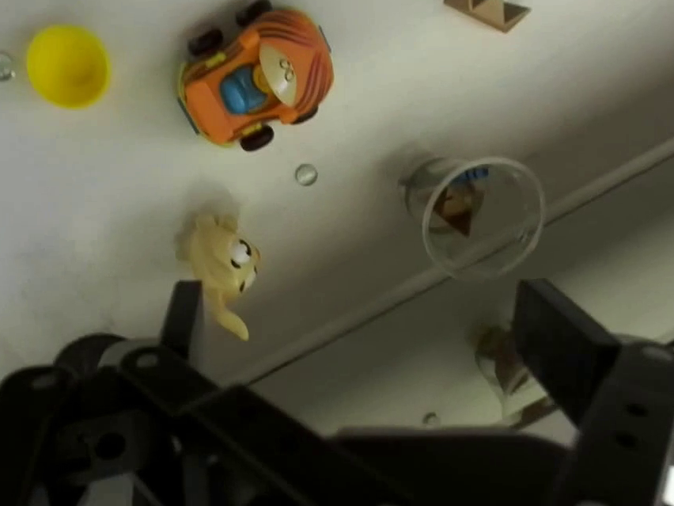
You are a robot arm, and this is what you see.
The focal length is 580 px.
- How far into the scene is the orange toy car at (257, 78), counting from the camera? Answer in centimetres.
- 42.5 cm
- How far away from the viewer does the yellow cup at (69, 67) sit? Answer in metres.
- 0.448 m
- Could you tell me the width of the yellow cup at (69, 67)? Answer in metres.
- 0.062 m
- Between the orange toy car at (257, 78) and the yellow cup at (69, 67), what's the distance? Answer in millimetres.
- 148 mm
